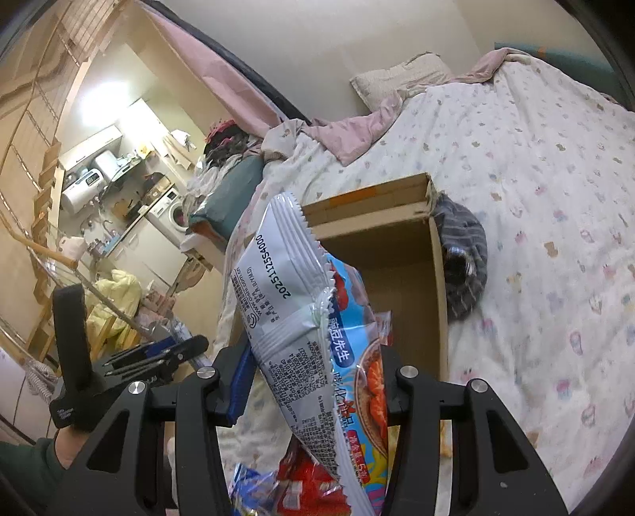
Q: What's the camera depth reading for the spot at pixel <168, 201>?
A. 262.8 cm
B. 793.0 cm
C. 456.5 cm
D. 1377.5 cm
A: A
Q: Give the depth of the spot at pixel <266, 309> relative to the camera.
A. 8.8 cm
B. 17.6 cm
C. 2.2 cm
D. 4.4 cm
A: A
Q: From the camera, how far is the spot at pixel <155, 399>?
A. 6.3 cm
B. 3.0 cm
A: A
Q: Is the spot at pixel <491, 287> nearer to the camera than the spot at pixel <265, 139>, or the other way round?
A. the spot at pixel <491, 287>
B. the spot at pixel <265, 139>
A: A
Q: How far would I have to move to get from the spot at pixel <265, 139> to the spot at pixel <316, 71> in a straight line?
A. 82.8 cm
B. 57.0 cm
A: A
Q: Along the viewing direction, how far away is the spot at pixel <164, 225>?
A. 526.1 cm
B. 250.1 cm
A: B
